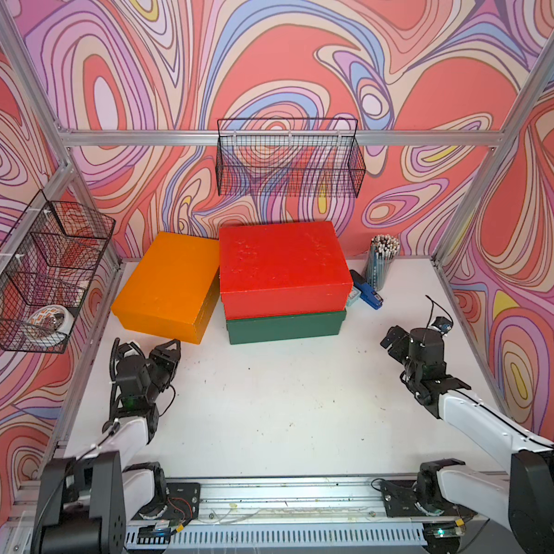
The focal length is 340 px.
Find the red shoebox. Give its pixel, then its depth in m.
(289, 269), 0.891 m
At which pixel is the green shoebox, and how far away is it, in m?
(329, 324), 0.943 m
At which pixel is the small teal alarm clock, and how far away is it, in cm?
(355, 294), 109.3 cm
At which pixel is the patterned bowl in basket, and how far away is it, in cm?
(46, 327), 71.1 cm
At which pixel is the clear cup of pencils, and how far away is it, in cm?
(384, 248), 100.7 cm
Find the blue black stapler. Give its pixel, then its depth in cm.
(366, 291), 109.2 cm
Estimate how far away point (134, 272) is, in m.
1.046
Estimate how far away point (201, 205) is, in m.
1.093
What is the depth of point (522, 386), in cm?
87.3
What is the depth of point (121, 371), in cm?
67.5
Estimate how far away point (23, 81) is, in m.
0.777
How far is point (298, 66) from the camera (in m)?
0.812
